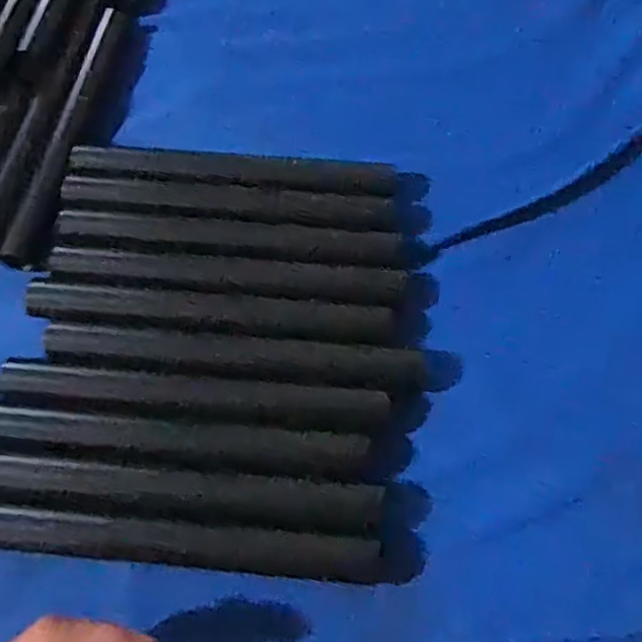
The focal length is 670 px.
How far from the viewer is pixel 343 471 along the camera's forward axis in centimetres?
38.4

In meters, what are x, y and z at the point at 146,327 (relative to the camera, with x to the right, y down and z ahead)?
(-0.111, 0.002, 0.423)

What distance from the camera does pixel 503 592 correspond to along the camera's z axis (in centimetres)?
38.3

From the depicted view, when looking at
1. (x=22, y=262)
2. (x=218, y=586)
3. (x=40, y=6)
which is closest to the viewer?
(x=218, y=586)

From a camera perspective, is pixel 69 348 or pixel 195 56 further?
pixel 195 56

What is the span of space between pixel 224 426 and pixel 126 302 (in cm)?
10.2

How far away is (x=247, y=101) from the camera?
0.499m

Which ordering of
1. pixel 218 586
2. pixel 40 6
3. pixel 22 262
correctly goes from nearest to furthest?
1. pixel 218 586
2. pixel 22 262
3. pixel 40 6

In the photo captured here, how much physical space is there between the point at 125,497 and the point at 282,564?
0.307ft

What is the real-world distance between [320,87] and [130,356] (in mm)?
257

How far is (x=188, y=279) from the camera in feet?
1.434

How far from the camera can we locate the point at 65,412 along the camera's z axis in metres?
0.394

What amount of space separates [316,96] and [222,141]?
8.7 cm

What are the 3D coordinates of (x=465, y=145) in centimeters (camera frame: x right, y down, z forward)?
(10.6, -13.1, 47.9)

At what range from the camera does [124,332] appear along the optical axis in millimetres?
419

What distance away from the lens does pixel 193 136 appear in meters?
0.478

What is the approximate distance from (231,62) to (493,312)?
0.929 feet

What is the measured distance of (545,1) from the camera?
554 millimetres

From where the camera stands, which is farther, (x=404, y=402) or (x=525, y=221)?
(x=525, y=221)

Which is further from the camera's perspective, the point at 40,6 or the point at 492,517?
the point at 40,6

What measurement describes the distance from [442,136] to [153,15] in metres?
0.259

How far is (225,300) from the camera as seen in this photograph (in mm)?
435

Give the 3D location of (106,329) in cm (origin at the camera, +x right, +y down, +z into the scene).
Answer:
(-13.4, 0.3, 41.8)
